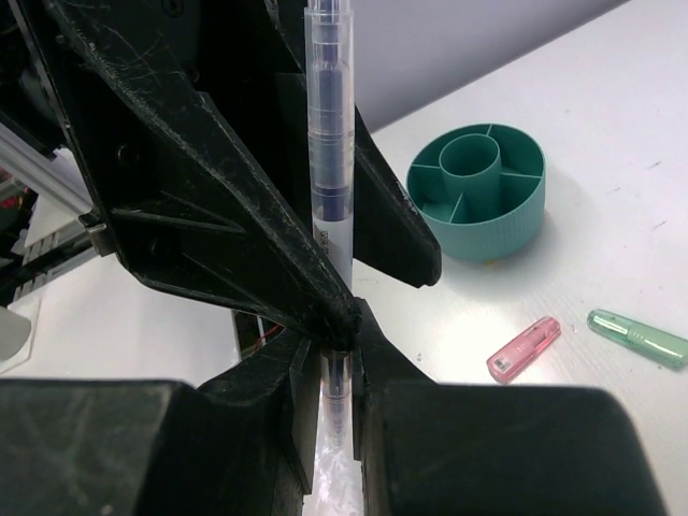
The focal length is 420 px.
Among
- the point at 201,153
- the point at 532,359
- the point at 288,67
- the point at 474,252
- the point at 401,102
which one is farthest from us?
the point at 401,102

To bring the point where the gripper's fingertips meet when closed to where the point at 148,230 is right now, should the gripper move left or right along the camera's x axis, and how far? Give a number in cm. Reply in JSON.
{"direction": "left", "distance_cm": 5.7}

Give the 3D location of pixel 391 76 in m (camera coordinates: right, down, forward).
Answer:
(0.064, -0.296, 0.699)

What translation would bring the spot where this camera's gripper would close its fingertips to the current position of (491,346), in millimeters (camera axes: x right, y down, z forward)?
(152, 78, 294)

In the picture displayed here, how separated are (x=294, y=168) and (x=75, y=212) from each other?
2.256ft

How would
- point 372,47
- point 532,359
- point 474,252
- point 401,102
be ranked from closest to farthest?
point 532,359 → point 474,252 → point 372,47 → point 401,102

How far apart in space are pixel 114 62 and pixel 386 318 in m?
0.441

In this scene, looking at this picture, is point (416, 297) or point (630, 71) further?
point (630, 71)

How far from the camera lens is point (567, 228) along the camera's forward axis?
0.486m

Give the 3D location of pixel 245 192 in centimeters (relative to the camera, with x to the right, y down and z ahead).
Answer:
(-2.5, -1.4, 9.8)

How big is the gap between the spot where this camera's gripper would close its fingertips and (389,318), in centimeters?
36.5

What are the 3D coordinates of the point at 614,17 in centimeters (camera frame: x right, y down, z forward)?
(40.9, -37.2, 65.3)

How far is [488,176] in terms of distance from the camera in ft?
1.406

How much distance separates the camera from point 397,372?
0.270 ft

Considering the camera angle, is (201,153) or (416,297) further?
(416,297)

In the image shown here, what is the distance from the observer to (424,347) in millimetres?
470

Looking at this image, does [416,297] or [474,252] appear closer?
[474,252]

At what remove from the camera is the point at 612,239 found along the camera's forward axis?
1.509ft

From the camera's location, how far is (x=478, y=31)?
2.246 feet

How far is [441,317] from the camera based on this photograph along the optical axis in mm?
482

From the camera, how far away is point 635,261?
437 millimetres

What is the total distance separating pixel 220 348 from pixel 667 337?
507 mm

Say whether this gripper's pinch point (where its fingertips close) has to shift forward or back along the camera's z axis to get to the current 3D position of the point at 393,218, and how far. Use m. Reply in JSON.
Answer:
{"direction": "back", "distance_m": 0.031}

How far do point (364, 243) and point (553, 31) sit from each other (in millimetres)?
783

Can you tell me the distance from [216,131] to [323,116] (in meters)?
0.027

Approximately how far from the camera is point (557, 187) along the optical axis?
52.1 cm

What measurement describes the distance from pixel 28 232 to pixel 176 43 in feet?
3.555
